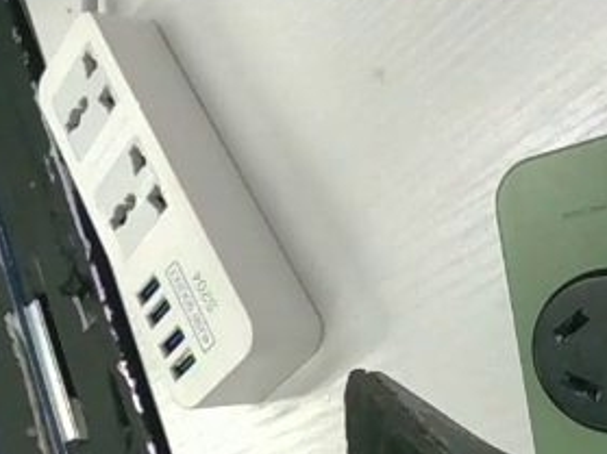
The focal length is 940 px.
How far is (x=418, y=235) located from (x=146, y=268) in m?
0.096

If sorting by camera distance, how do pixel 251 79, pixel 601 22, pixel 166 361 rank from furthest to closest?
pixel 251 79 → pixel 166 361 → pixel 601 22

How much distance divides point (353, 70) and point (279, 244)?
6.3 centimetres

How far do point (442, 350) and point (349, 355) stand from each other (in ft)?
0.115

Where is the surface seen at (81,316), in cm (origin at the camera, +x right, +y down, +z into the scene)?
(-9.8, 3.9, 40.4)

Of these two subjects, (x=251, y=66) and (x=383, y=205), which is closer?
(x=383, y=205)

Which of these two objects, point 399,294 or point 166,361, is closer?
point 399,294

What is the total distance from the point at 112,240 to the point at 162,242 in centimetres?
3.0

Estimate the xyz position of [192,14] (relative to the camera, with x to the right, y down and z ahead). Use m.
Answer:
(-0.044, -0.081, 0.362)

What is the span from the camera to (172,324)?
31.6 centimetres

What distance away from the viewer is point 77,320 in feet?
1.331

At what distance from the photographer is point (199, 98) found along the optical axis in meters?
0.357

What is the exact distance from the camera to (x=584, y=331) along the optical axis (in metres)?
0.222

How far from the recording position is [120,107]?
1.113 ft

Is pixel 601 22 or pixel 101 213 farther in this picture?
pixel 101 213

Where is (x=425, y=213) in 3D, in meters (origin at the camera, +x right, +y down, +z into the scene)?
(0.035, -0.003, 0.289)

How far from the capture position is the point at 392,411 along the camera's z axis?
123 mm

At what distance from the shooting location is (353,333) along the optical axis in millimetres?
305

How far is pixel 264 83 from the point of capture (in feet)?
1.099

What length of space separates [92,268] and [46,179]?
55mm

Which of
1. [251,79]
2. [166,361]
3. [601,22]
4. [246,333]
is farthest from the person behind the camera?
[251,79]

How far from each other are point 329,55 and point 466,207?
0.072 meters

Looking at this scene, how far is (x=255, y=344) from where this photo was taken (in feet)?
0.960
